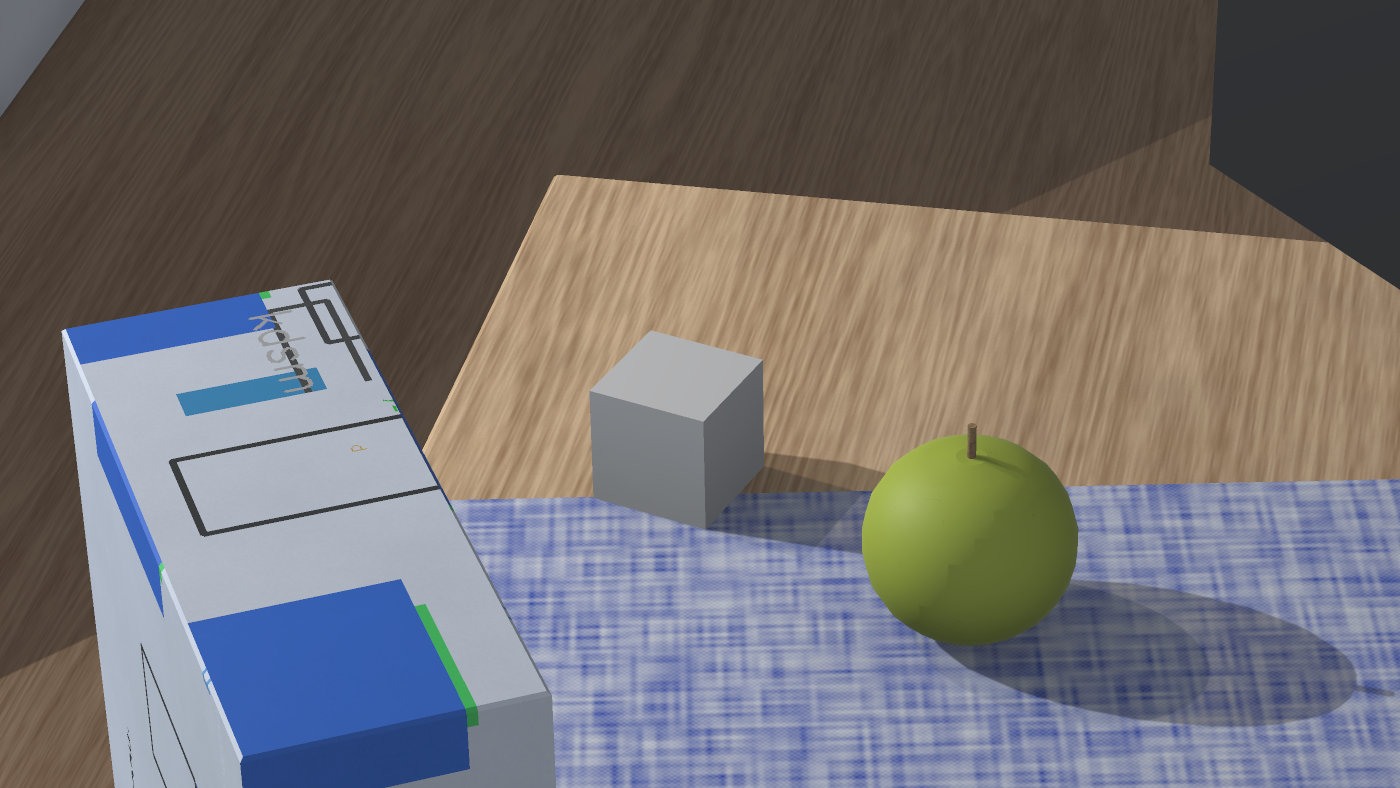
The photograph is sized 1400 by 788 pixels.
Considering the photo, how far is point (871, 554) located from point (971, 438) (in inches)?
1.69

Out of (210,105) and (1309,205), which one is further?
(210,105)

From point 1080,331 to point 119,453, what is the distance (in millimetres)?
505

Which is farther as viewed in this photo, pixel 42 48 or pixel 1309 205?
pixel 42 48

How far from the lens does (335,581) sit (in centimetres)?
82.8

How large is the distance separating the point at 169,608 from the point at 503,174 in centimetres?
192.7

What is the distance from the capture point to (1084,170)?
2741mm

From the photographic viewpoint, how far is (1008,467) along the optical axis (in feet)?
3.766

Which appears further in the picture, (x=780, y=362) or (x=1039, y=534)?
(x=780, y=362)

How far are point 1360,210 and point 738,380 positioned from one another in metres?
0.215

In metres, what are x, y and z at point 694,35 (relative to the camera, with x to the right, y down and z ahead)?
(-0.004, -0.250, 2.912)

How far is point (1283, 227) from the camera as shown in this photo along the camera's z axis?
2674 millimetres

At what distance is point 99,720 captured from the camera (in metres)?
2.252

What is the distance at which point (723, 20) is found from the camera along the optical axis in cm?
293.0

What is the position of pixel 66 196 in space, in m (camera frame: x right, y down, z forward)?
(-0.415, -0.129, 2.735)

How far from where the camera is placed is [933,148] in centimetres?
276.9

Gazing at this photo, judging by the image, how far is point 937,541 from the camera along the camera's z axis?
1137 mm
